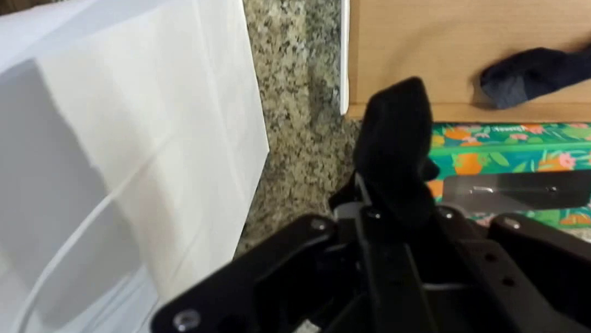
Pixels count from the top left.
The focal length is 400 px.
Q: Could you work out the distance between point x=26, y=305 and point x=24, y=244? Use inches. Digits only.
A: 2.0
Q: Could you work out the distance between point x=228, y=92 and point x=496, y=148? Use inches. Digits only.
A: 12.0
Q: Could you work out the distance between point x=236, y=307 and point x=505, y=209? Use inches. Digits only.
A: 18.8
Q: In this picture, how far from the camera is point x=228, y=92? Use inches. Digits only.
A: 15.9
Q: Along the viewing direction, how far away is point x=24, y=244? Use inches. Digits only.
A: 11.8
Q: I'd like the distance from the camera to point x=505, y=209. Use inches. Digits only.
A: 19.0
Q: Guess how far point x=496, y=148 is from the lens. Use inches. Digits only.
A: 17.6
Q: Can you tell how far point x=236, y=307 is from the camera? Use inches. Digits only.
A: 3.5
